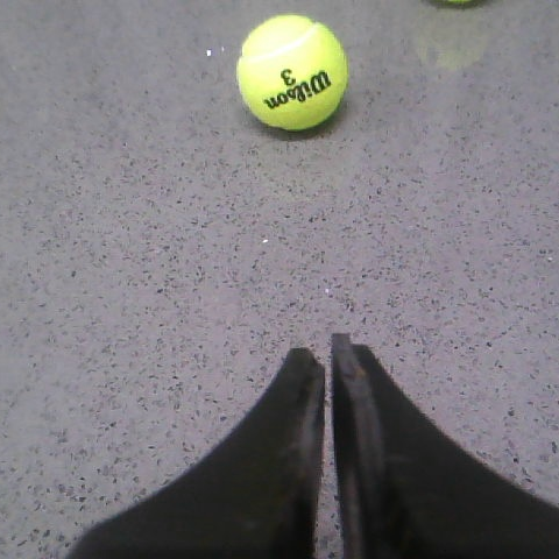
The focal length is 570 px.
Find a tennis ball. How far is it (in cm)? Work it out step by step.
Position in the image: (292, 64)
Edge pixels: (241, 50), (342, 95)
Span in pixels = √((342 - 241)² + (95 - 50)²) = 111 px
Actual span ≈ 6.4 cm
Depth = focal length · actual span / span in pixels = 570 · 6.4 / 111 = 32.9 cm
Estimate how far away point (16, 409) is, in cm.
24.9
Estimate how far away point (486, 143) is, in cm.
35.1
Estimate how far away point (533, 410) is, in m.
0.236
